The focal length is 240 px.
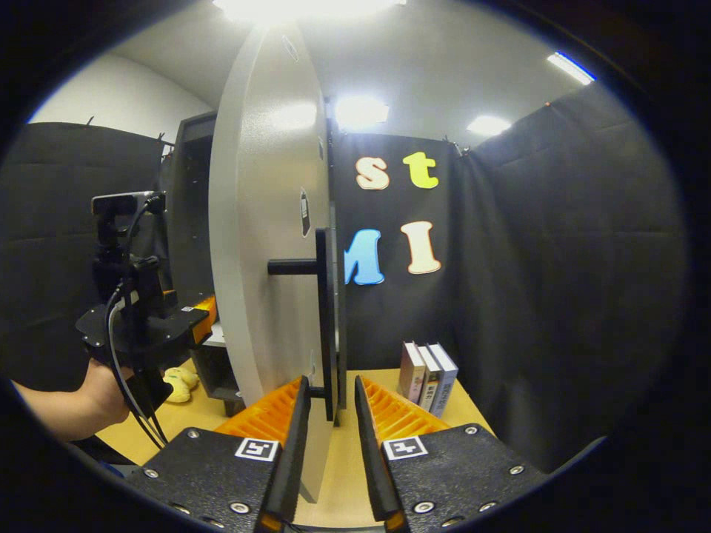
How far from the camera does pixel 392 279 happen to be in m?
1.087

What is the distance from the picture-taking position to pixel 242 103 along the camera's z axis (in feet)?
0.269

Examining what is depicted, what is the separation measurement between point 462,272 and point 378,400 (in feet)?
3.592

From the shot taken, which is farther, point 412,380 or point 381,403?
point 412,380

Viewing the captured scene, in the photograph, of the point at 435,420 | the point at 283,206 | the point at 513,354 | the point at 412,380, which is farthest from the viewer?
the point at 513,354

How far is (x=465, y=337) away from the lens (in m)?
1.006

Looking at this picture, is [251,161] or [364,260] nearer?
[251,161]

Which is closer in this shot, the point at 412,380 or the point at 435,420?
the point at 435,420

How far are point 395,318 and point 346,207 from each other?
65.0cm

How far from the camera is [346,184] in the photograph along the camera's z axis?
3.806ft

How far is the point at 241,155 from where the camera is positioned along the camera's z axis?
0.302ft

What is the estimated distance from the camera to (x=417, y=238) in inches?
44.38

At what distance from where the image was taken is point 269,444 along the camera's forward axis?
5.7 cm

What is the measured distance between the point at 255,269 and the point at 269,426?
87mm

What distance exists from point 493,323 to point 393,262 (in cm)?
56.8

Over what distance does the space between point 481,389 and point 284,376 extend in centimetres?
110.6

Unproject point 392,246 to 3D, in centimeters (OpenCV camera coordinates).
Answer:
(18.0, -11.0, 111.8)

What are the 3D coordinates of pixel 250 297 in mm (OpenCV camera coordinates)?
(-50, 17, 104)

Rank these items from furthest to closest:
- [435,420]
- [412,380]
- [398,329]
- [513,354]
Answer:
[398,329]
[513,354]
[412,380]
[435,420]

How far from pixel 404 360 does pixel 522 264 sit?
0.647 m

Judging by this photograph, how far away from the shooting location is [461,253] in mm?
1094

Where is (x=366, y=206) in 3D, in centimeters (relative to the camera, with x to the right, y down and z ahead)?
(6.2, -34.2, 115.0)

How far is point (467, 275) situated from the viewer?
1045 millimetres
